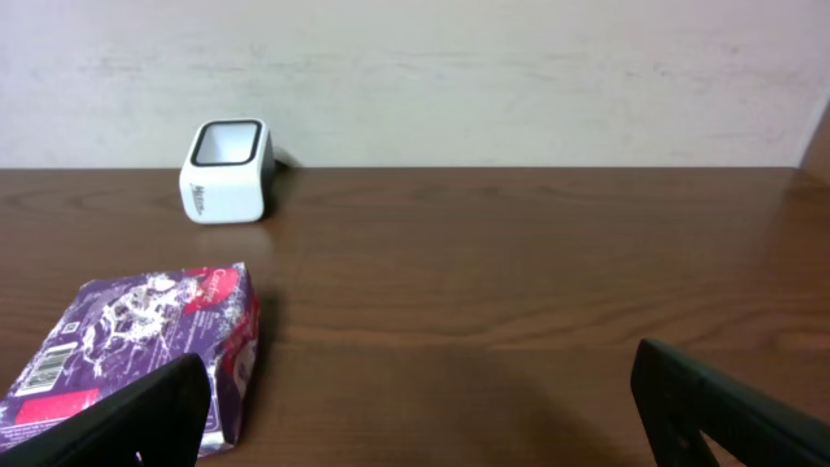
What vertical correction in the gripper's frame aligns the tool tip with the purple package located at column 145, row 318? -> 9.2 centimeters down.
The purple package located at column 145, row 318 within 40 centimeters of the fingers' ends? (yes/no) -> Yes.
